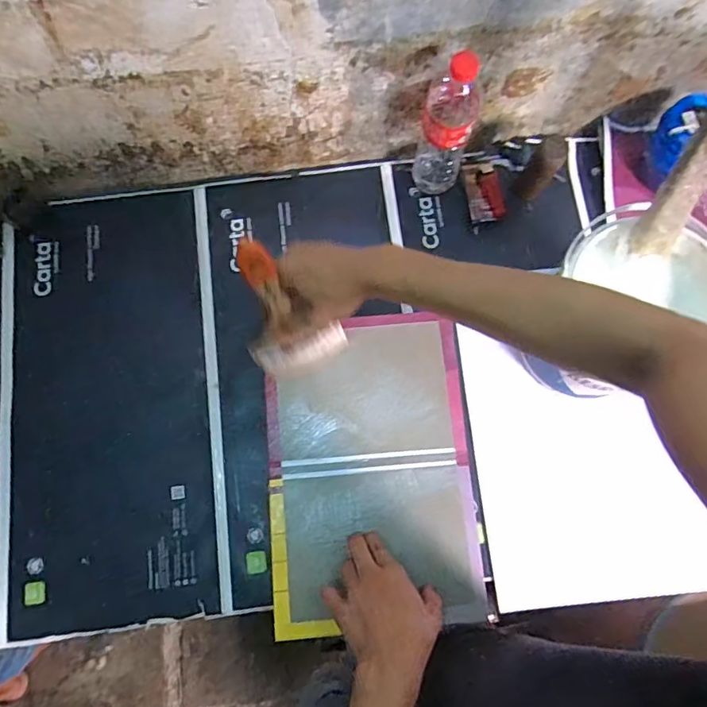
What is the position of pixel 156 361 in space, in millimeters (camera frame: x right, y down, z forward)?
(-282, 12, 724)

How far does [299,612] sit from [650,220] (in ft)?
1.81

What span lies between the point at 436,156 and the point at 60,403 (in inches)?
25.17

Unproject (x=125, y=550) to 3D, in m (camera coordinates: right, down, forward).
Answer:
(-0.297, 0.256, 0.660)

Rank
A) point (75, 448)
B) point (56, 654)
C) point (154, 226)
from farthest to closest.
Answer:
point (56, 654)
point (154, 226)
point (75, 448)

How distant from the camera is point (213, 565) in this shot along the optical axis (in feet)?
2.13

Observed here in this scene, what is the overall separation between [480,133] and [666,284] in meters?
0.35

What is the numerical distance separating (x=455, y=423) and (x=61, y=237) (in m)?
0.64

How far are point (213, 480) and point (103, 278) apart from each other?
1.130ft

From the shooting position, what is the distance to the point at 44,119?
0.64m

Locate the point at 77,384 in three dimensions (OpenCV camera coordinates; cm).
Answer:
(-39.1, 4.4, 71.6)

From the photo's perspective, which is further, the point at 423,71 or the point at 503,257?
the point at 503,257

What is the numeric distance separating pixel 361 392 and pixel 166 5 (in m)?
0.46

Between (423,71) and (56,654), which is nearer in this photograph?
(423,71)

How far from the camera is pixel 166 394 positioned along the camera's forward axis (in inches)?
28.07

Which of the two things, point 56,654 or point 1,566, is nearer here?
point 1,566

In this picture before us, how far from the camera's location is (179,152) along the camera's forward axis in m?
0.72

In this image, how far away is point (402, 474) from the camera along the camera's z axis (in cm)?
59.3

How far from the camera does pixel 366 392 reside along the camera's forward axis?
2.025 feet

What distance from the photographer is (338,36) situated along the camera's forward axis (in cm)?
56.2

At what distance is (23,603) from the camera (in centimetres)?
64.7

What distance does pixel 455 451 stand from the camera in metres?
0.60

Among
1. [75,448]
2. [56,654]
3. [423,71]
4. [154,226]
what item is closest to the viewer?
[423,71]
